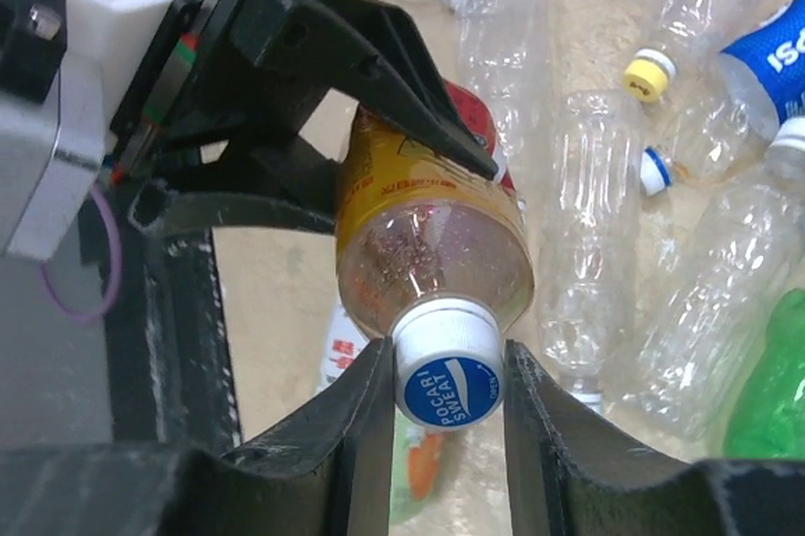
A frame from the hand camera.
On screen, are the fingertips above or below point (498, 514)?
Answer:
Above
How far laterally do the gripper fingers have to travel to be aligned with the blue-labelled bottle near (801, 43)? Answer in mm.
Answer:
Right 214 mm
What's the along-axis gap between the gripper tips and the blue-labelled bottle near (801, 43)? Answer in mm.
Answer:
About 249 mm
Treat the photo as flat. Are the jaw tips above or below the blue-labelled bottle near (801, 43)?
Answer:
Below
